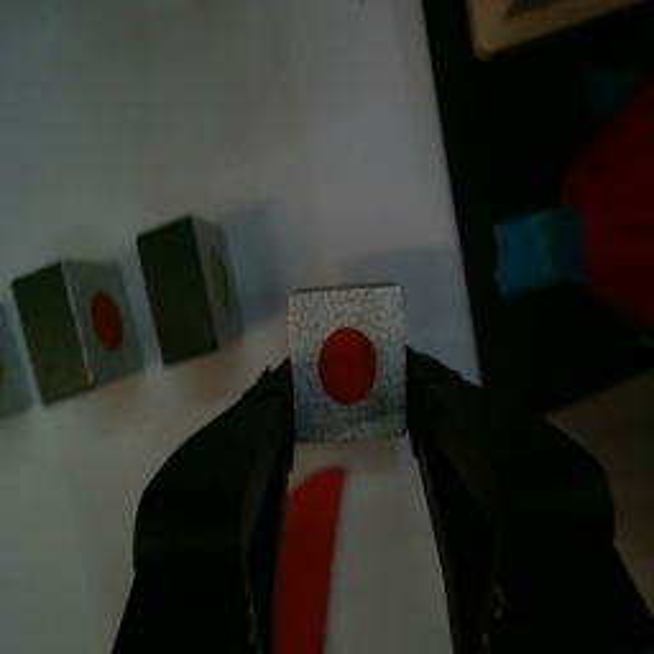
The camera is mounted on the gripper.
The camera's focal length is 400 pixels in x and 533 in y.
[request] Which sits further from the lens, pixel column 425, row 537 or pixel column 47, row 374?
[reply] Pixel column 425, row 537
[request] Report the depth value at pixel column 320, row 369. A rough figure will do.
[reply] 12 centimeters
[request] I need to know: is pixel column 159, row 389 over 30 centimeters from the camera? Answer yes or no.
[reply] No
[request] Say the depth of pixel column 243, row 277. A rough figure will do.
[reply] 17 centimeters
